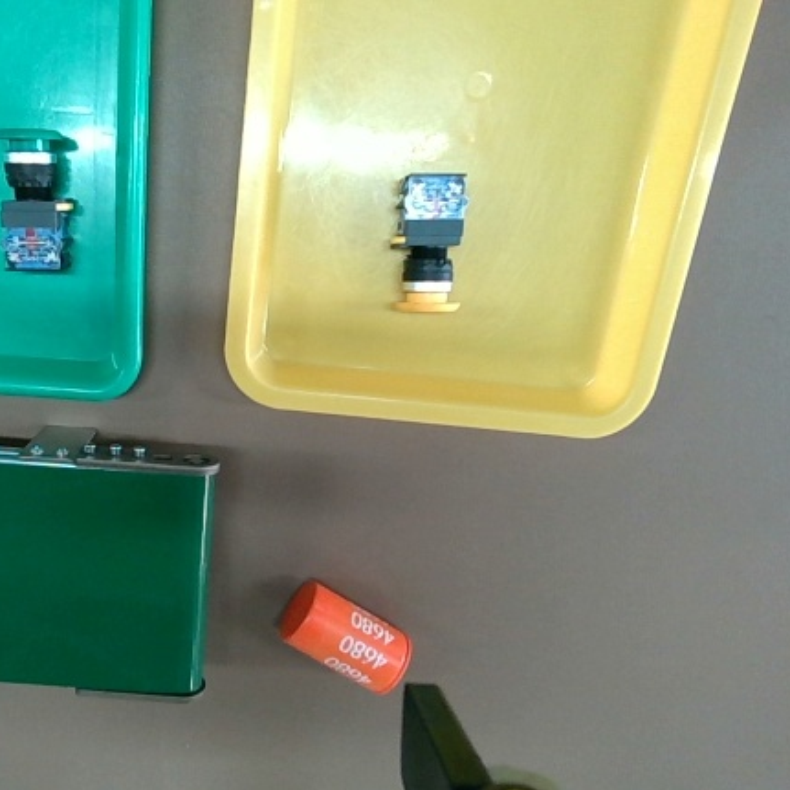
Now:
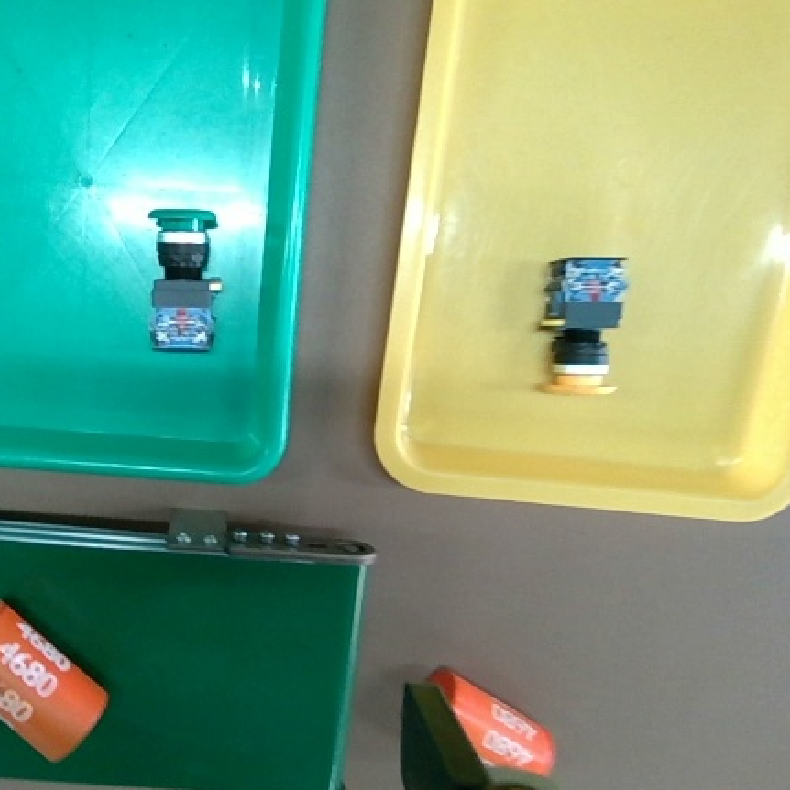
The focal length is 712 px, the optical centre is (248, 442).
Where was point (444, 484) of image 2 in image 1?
[296, 401]
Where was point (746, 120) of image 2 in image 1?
[596, 30]
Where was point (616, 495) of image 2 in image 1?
[467, 412]
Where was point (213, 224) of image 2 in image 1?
[62, 145]
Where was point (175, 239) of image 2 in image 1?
[19, 159]
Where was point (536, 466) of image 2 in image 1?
[391, 384]
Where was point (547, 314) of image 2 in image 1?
[396, 232]
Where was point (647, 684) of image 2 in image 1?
[509, 595]
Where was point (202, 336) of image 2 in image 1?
[52, 256]
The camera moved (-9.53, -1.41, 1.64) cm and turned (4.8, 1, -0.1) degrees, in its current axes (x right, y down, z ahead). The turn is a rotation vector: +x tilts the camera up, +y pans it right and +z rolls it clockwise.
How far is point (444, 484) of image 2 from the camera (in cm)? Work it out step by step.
Match in image 1: (296, 401)
Lens distortion: small
Corrected for the turn = (296, 401) rotated by (-4.8, -1, 0.1) degrees = (283, 461)
Shift in x = 283 - 444 = -161 px
Pixels from centre = 283 - 248 = 35 px
Depth = (focal length * move right - pixels from centre * move ahead) / shift = (712 * (-9.53) - 35 * 1.64) / (-161) = (-6785.36 - 57.4) / (-161) = -6842.76 / (-161) = 42.5 cm
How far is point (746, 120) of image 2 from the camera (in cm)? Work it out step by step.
Match in image 1: (596, 30)
Lens distortion: small
Corrected for the turn = (596, 30) rotated by (-4.8, -1, 0.1) degrees = (567, 110)
Shift in x = 567 - 746 = -179 px
Pixels from centre = 567 - 248 = 319 px
Depth = (focal length * move right - pixels from centre * move ahead) / shift = (712 * (-9.53) - 319 * 1.64) / (-179) = (-6785.36 - 523.16) / (-179) = -7308.52 / (-179) = 40.8 cm
